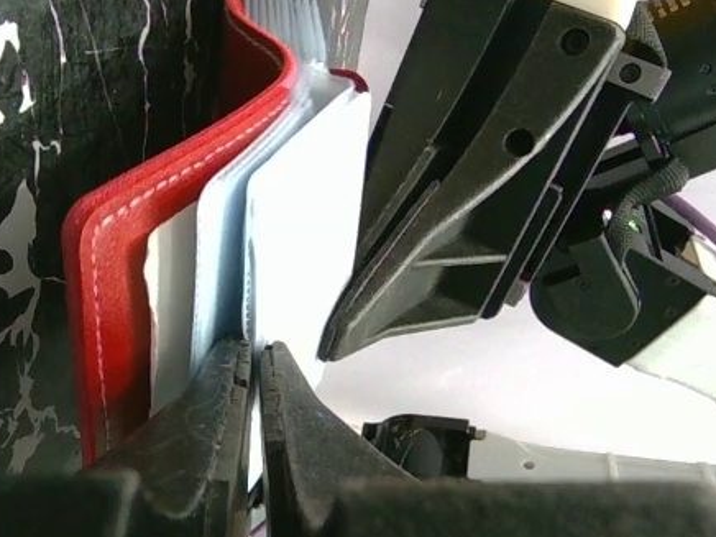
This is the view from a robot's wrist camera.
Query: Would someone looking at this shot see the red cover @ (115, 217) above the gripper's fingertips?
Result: Yes.
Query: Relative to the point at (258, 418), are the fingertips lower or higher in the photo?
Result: Higher.
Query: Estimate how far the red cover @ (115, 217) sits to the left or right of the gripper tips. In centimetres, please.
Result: Left by 2 cm.
